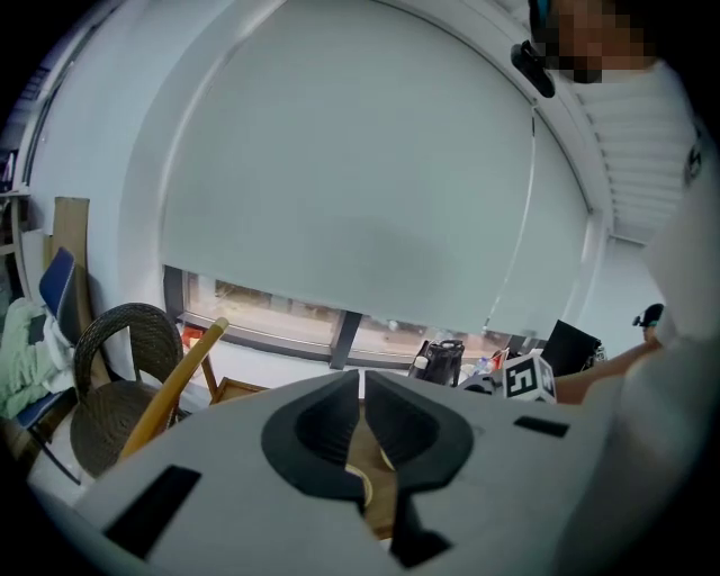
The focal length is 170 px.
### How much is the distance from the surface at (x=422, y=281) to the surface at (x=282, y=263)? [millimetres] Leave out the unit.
575

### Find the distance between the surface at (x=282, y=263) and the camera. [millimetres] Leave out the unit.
587

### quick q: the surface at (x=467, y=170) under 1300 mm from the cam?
Yes

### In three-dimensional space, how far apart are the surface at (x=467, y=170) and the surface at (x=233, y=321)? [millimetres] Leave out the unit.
1443

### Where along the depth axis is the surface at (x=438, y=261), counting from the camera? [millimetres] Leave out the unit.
710

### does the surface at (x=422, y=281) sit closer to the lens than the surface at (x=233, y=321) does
Yes

